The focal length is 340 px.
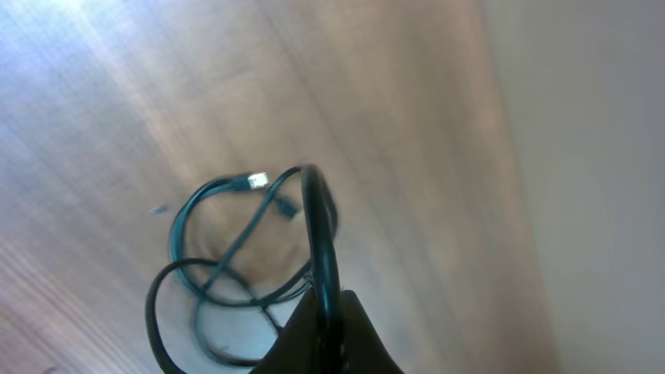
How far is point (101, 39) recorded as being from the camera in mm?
244

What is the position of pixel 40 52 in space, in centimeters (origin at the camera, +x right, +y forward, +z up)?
(-20.2, 23.0, 9.3)

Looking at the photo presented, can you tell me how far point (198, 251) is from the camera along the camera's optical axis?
1.006 feet

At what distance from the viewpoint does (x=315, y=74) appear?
326mm

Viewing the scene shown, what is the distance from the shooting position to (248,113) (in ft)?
0.996

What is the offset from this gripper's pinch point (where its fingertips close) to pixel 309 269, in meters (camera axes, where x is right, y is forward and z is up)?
(-0.025, 0.269, -0.055)

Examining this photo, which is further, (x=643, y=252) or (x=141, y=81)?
(x=643, y=252)

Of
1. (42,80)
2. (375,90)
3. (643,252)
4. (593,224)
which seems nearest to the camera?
(42,80)

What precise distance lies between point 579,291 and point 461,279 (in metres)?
0.211

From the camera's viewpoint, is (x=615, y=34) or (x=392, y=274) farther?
(x=392, y=274)

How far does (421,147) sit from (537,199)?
0.226m

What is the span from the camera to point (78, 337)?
27.4 cm

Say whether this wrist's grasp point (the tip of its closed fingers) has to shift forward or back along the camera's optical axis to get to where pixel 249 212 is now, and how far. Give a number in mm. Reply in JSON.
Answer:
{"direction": "forward", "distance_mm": 226}

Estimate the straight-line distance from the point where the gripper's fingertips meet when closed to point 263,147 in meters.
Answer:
0.241

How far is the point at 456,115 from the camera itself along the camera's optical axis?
0.422m

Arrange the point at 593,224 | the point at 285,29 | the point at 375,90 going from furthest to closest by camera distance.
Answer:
the point at 593,224
the point at 375,90
the point at 285,29

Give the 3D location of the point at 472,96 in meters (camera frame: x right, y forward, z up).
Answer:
(0.177, 0.428, 0.117)

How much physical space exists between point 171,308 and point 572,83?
0.468 metres

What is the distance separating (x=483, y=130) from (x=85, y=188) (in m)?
0.444

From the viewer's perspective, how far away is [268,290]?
347 mm

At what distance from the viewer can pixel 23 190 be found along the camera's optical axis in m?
0.240

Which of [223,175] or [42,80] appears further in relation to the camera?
[223,175]

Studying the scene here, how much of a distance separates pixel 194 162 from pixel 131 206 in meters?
0.061

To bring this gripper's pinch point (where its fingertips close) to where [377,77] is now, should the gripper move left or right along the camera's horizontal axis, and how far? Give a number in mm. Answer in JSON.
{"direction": "right", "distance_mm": 48}

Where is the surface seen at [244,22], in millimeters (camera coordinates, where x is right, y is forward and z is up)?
(-76, 287, 142)

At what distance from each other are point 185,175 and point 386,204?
0.720 feet

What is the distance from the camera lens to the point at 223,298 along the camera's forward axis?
0.326 m
